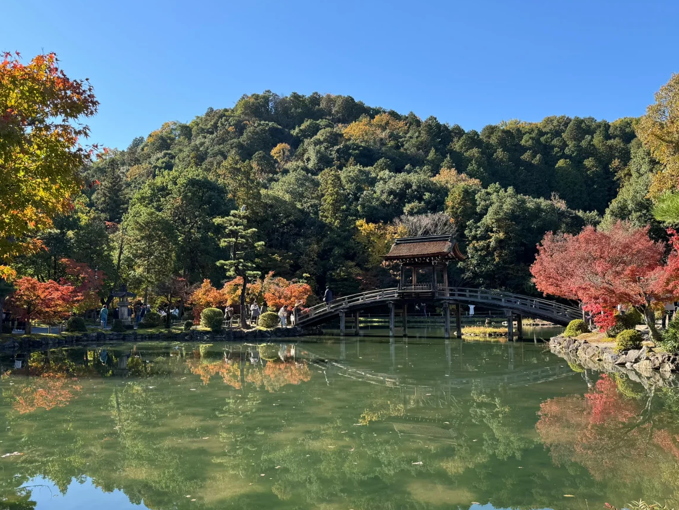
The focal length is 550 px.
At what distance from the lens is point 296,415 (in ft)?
29.5

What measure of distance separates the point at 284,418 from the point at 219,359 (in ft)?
30.7

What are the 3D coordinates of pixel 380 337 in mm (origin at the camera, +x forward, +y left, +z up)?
(27675, -2047, -4182)

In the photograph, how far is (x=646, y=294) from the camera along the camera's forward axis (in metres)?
15.9

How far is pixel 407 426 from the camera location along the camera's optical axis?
27.3ft

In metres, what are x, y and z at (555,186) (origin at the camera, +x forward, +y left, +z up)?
(57.86, -22.39, 7.13)

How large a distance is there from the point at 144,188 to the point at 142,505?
36521 millimetres

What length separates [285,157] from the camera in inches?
2651

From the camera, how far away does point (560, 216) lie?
41.1 meters

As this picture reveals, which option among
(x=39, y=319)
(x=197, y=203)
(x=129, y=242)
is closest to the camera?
(x=39, y=319)

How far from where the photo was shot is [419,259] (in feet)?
92.1

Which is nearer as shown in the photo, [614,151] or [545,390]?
[545,390]

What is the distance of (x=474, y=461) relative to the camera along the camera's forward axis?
21.3 ft

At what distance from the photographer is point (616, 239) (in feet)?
61.8

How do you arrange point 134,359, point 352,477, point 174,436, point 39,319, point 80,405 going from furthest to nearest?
point 39,319
point 134,359
point 80,405
point 174,436
point 352,477

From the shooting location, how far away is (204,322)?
26.4 m

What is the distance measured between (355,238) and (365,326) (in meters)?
7.64

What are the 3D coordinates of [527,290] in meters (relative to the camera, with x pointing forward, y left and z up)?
(36.05, -12.25, -2.33)

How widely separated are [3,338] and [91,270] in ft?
21.7

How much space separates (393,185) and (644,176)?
19.0m

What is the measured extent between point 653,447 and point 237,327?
73.4ft

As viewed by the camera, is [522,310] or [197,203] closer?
[522,310]

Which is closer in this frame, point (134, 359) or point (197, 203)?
point (134, 359)
